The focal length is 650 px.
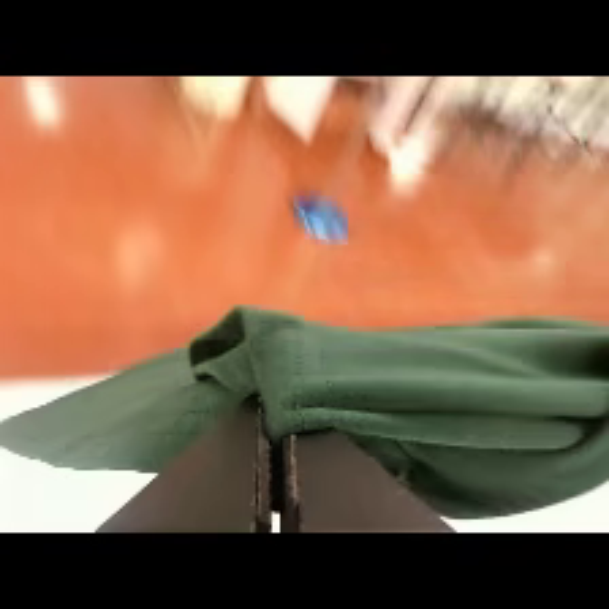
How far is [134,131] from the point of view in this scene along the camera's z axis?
2.524 m

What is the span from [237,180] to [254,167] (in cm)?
14.6

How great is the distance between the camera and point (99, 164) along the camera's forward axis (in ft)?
7.565

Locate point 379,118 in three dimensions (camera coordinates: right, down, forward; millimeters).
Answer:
(458, -947, 3140)

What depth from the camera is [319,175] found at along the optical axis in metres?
2.823

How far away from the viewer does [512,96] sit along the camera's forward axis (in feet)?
12.152

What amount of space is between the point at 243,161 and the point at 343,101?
2.448 feet

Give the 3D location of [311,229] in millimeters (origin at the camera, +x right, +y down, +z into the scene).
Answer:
(105, -329, 2518)

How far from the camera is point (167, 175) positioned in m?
2.408

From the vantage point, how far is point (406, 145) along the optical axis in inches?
131.82

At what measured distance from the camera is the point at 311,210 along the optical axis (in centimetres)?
261.1

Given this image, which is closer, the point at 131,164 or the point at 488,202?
the point at 131,164

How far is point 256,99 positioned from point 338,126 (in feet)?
1.520

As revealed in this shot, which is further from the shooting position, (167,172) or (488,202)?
(488,202)

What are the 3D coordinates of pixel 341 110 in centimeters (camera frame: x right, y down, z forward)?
(27.6, -98.7, 314.2)

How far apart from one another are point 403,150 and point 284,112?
731 mm

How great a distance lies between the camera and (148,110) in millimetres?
2668

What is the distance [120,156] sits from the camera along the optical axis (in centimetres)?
238.7

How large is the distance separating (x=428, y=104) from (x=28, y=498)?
116.26 inches

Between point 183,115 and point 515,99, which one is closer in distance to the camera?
point 183,115

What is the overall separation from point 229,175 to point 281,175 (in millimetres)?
249
